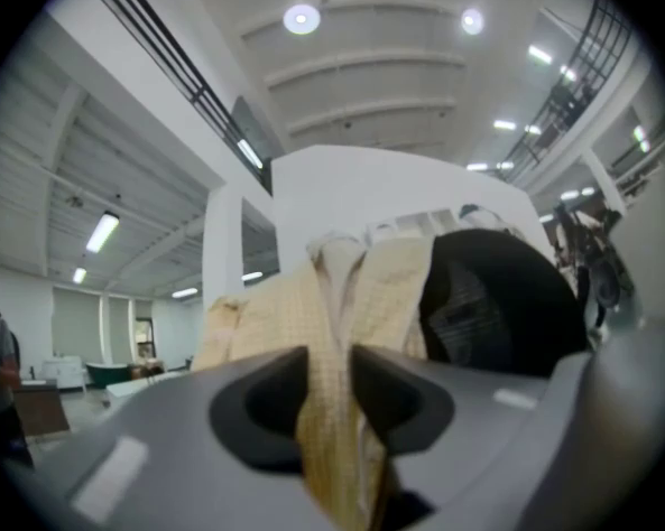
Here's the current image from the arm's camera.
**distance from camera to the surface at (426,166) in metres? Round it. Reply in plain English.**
2.1 m or so.

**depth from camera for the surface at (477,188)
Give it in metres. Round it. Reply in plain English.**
Roughly 1.9 m.

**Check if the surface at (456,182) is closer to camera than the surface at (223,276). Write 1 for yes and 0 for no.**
0

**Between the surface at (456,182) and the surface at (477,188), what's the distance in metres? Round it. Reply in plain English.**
Estimated: 0.3 m.

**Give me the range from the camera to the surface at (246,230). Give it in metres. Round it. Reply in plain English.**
Estimated at 2.3 m.

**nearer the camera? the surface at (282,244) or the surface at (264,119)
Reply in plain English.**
The surface at (282,244) is closest.

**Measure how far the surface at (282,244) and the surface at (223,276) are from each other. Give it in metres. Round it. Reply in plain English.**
Straight line: 1.1 m.

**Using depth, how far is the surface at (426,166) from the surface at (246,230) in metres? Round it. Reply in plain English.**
Looks like 2.8 m.

